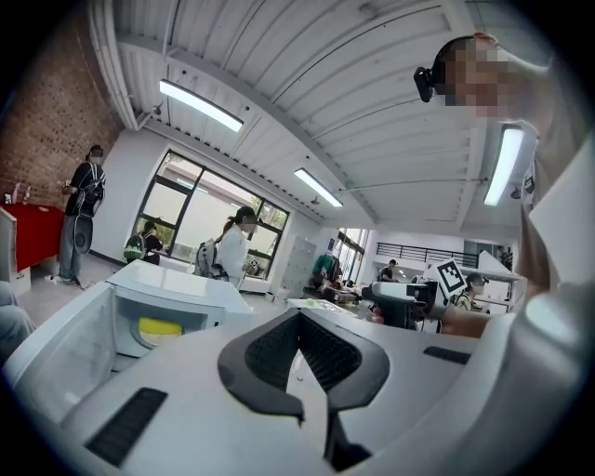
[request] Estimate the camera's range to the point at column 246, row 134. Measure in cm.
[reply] The camera is 192.5 centimetres from the point at column 246, row 134.
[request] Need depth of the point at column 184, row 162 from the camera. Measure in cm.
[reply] The camera is 242.7 centimetres from the point at column 184, row 162.
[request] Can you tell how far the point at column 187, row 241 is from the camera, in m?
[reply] Around 2.692 metres.
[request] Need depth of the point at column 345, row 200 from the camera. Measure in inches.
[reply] Its depth is about 124.4 inches.
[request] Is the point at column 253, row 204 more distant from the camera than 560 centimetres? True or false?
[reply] false
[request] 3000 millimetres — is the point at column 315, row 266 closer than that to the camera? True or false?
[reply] false
